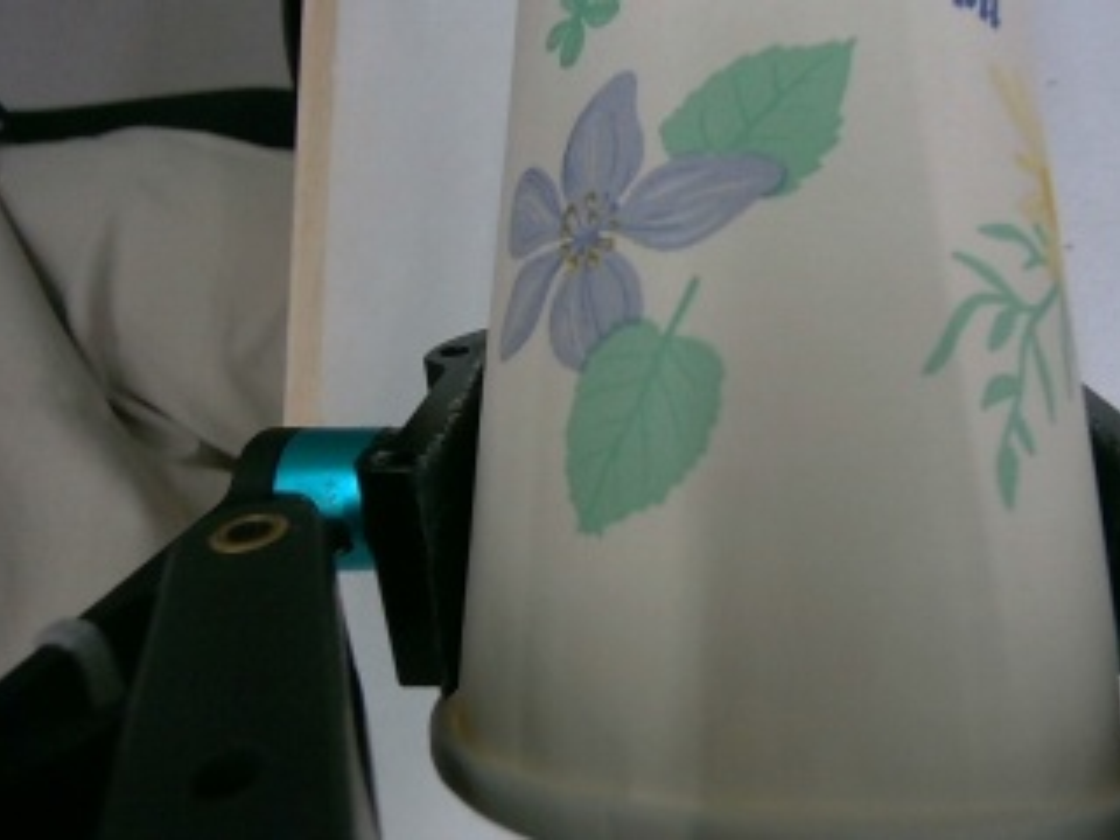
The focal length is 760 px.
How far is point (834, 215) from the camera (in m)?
0.07
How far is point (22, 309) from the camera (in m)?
0.32
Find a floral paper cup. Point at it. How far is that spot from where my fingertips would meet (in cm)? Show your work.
Where the fingertips would meet: at (737, 477), depth: about 11.2 cm
Floral paper cup: at (778, 435), depth: about 6.6 cm
Ahead = object depth - fingertip depth = 6.6 - 11.2 = -4.6 cm
Right of the fingertips: about 0.0 cm
Down from the fingertips: about -0.7 cm
Straight-line distance = sqrt(ahead^2 + right^2 + down^2) = sqrt((-4.6)^2 + 0.0^2 + (-0.7)^2) = 4.7 cm
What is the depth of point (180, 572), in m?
0.07
